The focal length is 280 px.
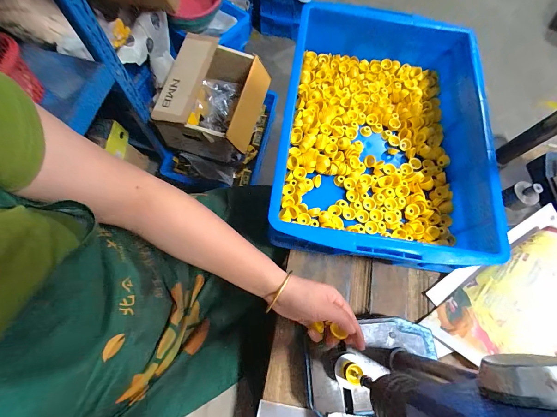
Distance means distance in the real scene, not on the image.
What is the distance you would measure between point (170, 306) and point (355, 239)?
278 mm

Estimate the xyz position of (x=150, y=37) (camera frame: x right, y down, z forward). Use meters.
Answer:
(-0.381, -0.512, 0.829)

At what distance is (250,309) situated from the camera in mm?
513

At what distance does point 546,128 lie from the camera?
0.44 meters

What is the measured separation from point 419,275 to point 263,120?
0.86 m

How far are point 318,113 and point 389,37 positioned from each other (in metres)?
0.22

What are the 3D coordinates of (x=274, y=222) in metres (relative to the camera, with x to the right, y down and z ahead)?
(-0.006, 0.020, 0.397)

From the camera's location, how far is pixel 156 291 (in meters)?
0.39

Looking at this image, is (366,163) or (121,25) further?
(121,25)

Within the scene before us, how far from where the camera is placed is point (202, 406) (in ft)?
1.47

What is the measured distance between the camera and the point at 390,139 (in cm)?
57.8

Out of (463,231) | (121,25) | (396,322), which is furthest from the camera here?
(121,25)

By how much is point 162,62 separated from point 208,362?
0.86 meters

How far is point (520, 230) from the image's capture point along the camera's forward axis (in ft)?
1.61

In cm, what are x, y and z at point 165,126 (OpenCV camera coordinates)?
(-33.7, -24.5, 82.6)

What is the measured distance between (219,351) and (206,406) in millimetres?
81

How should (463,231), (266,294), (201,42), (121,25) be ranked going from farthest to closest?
1. (201,42)
2. (121,25)
3. (463,231)
4. (266,294)

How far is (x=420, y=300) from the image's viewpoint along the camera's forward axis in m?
0.49

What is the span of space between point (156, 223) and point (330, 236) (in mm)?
227

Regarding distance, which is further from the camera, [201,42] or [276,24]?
[276,24]

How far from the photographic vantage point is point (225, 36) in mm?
990

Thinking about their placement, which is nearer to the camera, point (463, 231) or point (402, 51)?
point (463, 231)

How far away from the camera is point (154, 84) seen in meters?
0.90
